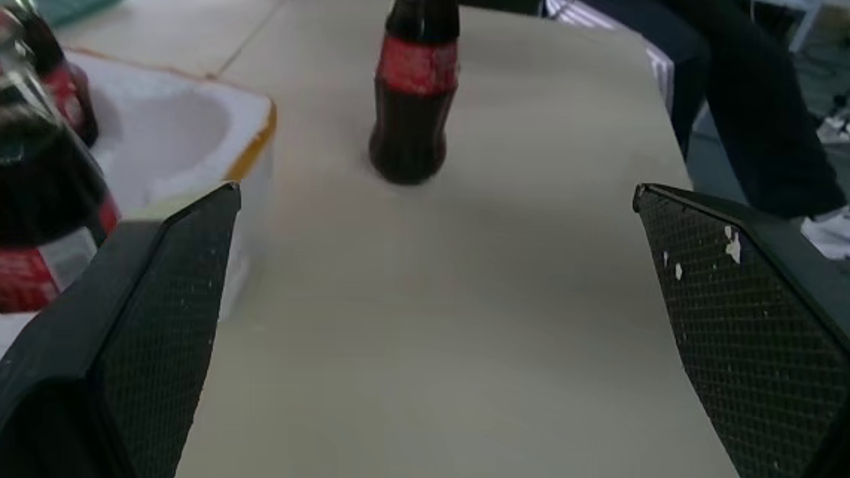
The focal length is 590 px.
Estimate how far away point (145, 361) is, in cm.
6.5
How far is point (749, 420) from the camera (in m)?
0.072
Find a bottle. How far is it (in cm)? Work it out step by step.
Location: (416, 81)
Edge pixels: (383, 44), (455, 51)
Span in pixels = sqrt((455 - 383)^2 + (51 - 44)^2) = 72 px
Real span ≈ 4.5 cm
Depth = focal length * real span / span in pixels = 590 * 4.5 / 72 = 36.9 cm
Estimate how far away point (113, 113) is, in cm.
30.6
